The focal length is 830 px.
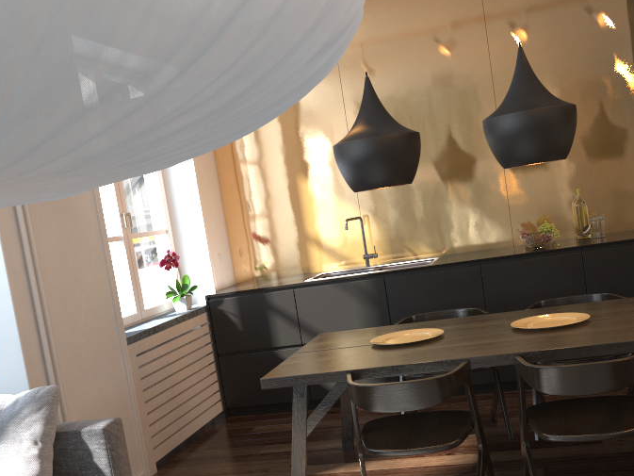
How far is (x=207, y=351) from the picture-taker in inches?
226

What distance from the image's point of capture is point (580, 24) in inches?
227

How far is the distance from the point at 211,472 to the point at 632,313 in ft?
7.85

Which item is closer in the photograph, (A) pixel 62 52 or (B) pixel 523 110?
(A) pixel 62 52

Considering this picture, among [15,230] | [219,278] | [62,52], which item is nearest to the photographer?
[62,52]

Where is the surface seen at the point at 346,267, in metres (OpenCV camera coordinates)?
(0.22, 0.22, 6.27)

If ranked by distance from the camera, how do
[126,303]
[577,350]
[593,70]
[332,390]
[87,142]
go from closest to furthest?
[87,142] < [577,350] < [332,390] < [593,70] < [126,303]

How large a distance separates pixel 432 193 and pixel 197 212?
5.60 feet

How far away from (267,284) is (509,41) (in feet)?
7.84

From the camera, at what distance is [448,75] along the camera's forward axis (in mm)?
5993

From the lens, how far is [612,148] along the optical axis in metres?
5.76

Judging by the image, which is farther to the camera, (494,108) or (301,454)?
(494,108)

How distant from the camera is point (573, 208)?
585cm

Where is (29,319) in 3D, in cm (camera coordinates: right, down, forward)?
(-132, 37, 383)

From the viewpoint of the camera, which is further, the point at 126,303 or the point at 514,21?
the point at 126,303

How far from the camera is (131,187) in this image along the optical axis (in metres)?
53.9

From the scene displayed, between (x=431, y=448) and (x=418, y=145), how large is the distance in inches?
55.6

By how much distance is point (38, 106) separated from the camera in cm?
77

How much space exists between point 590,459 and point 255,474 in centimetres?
173

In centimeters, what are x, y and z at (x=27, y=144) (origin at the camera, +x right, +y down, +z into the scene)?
(-29, -9, 84)

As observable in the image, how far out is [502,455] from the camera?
13.5 ft

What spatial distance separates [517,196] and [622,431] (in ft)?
10.2

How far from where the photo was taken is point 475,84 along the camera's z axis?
595 cm
